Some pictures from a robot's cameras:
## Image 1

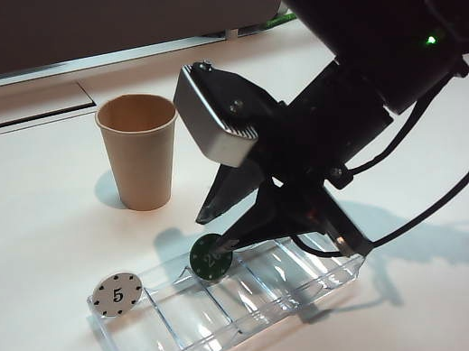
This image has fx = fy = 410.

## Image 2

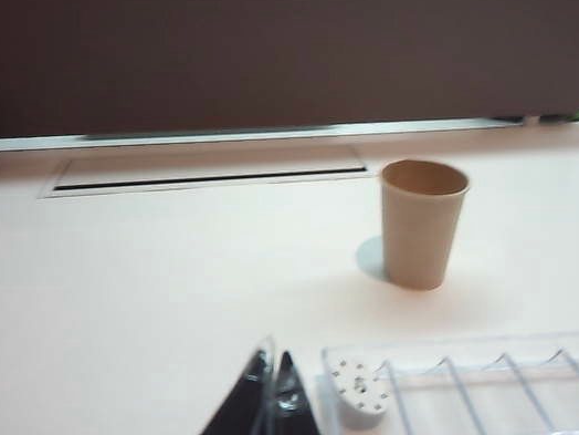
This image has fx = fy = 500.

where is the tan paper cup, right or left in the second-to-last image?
Left.
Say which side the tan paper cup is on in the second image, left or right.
Right.
